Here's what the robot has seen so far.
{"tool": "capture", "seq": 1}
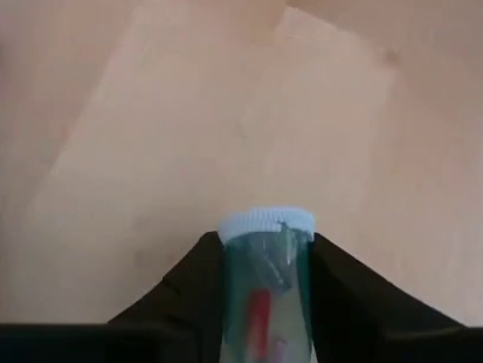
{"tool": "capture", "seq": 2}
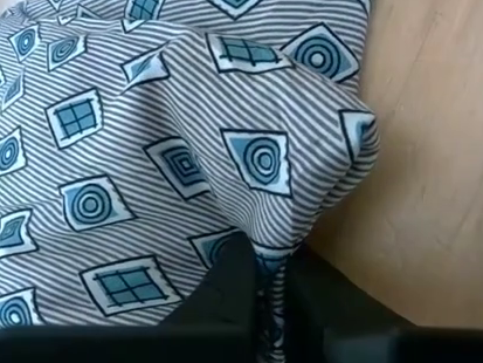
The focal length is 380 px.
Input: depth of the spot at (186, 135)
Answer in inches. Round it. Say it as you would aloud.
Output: four inches
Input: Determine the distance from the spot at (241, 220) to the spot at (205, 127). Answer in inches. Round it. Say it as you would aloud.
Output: one inch
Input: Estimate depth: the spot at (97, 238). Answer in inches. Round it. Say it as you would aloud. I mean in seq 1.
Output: five inches
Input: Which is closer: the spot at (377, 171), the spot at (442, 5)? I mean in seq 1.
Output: the spot at (377, 171)
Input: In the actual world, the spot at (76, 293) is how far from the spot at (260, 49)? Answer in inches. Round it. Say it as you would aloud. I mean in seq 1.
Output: four inches
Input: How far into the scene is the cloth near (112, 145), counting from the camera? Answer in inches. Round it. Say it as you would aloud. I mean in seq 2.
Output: four inches
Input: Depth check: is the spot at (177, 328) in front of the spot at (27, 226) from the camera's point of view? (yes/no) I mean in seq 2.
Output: yes
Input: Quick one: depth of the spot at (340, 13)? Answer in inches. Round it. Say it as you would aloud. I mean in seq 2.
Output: four inches
